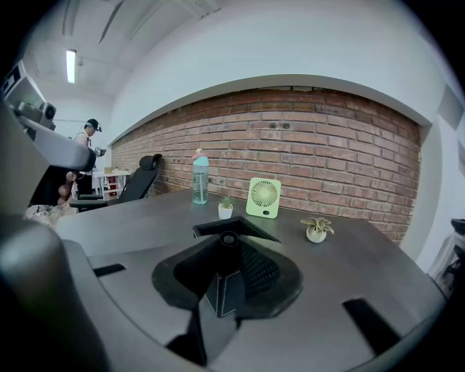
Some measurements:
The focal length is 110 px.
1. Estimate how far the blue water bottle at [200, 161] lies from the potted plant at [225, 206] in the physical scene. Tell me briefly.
Around 24.9 cm.
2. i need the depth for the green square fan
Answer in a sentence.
The camera is 45.8 cm from the green square fan.
